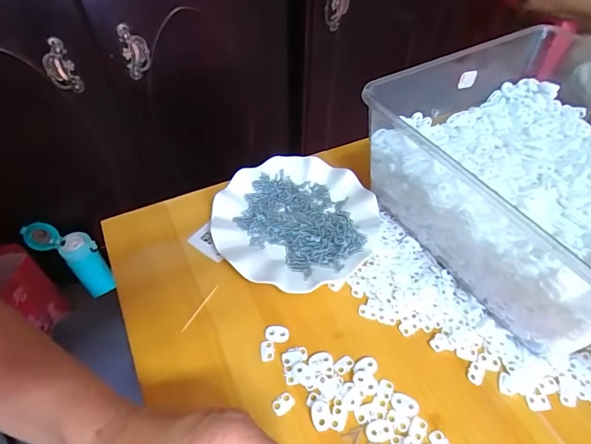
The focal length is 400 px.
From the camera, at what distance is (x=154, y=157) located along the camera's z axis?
79.9cm

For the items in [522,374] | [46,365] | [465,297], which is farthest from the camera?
[465,297]

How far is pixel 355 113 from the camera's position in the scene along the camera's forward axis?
2.912 ft

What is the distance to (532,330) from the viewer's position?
0.348 metres

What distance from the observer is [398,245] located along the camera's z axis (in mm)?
442

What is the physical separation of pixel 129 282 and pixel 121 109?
0.410 metres

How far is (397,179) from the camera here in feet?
1.395

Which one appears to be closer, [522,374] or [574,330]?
[574,330]

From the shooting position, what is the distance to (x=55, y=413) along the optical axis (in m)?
0.255

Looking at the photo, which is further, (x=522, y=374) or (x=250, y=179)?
(x=250, y=179)

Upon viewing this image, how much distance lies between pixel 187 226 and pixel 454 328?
0.303 metres

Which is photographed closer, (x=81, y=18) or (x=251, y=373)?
(x=251, y=373)

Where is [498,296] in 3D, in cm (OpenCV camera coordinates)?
(18.8, 6.9, 37.1)

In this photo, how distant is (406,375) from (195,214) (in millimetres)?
284

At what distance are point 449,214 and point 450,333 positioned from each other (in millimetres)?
113

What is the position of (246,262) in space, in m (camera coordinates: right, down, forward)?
(-0.050, 0.041, 0.409)

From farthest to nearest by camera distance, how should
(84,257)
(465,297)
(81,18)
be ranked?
(84,257), (81,18), (465,297)

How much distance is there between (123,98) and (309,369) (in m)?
0.568

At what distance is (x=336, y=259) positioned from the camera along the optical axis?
0.417 metres

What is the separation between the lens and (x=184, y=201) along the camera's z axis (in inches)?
19.04

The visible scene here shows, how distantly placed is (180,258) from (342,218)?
18.5 cm

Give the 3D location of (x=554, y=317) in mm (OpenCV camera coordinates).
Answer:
(204, 75, 315)

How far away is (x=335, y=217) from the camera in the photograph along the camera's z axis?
463mm
